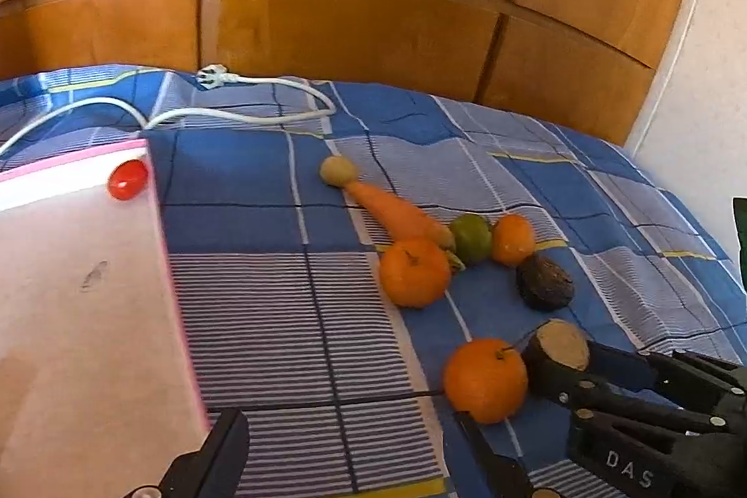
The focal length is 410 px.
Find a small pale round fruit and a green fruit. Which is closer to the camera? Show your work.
Small pale round fruit: at (339, 172), depth ~ 28.7 cm
Green fruit: at (471, 232), depth ~ 24.5 cm
Comparison: 24.5 < 28.7
Closer to the camera: green fruit
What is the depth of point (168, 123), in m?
0.297
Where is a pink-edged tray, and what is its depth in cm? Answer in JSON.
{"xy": [33, 339], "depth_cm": 16.3}
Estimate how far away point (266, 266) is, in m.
0.230
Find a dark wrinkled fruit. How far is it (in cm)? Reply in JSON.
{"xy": [545, 286], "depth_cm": 23.0}
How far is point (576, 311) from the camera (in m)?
0.245
